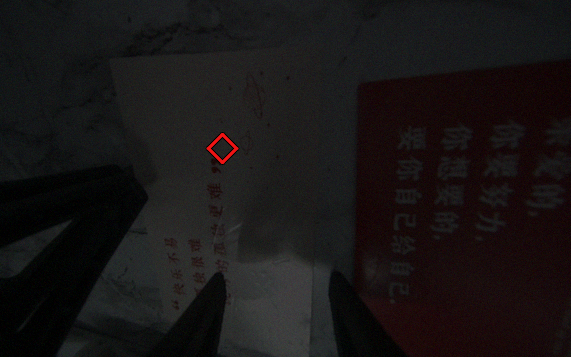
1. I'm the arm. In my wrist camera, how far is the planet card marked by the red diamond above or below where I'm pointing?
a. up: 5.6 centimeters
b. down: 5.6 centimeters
a.
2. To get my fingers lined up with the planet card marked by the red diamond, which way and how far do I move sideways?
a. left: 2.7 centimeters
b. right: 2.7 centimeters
a.
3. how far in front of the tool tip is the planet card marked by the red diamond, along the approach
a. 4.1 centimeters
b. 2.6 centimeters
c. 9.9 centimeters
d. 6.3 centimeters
b.
